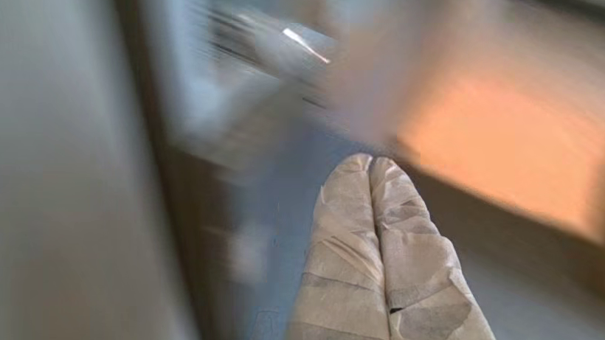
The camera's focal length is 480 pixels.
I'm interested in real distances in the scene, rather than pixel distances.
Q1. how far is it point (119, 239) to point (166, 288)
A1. Close to 0.155 m.

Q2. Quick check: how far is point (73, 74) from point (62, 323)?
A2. 0.246 m or so.

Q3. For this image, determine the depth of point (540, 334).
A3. Close to 1.217 m.

